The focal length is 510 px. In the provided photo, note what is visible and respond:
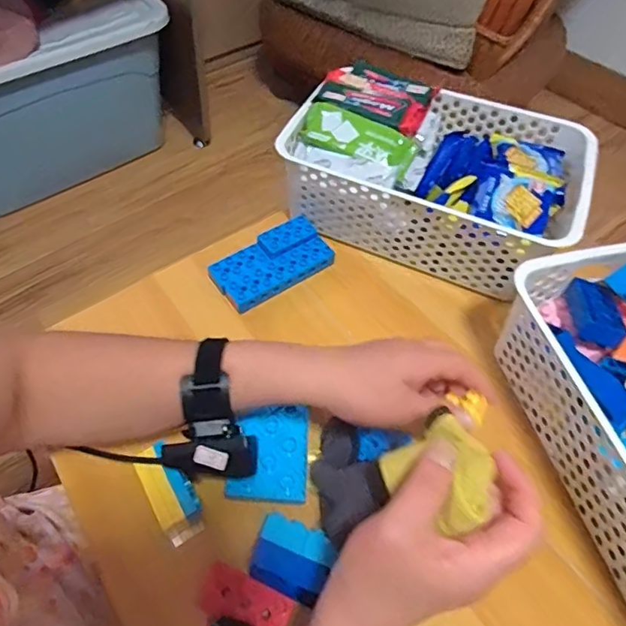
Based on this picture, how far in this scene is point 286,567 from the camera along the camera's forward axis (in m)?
0.38

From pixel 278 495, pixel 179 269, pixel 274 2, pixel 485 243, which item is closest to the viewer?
pixel 278 495

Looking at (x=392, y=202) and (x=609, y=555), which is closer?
(x=609, y=555)

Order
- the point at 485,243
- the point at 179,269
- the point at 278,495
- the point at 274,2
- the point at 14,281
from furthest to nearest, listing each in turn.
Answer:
1. the point at 274,2
2. the point at 14,281
3. the point at 179,269
4. the point at 485,243
5. the point at 278,495

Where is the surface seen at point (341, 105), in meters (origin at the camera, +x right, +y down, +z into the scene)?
(0.031, -0.233, 0.555)

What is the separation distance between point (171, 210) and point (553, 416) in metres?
1.06

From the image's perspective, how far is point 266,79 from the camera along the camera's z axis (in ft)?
5.13

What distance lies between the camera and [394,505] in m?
0.31

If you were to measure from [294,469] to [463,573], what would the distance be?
168 mm

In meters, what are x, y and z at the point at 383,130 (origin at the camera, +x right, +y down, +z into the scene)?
(0.075, -0.200, 0.546)

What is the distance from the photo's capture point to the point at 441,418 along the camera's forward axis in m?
0.33

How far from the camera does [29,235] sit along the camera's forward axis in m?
1.17

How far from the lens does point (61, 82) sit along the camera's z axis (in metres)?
1.01

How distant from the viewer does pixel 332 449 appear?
0.45 metres

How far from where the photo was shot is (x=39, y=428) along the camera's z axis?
352 millimetres

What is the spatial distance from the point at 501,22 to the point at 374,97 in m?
0.71

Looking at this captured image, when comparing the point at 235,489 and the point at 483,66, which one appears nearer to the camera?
the point at 235,489

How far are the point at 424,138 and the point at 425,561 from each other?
0.47 metres

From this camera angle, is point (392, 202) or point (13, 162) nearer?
point (392, 202)

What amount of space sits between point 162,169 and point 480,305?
3.451ft

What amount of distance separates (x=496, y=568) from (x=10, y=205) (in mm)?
1326

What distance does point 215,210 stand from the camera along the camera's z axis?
4.246ft

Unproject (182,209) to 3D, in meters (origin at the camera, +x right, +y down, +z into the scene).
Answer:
(-0.343, -0.271, 1.283)
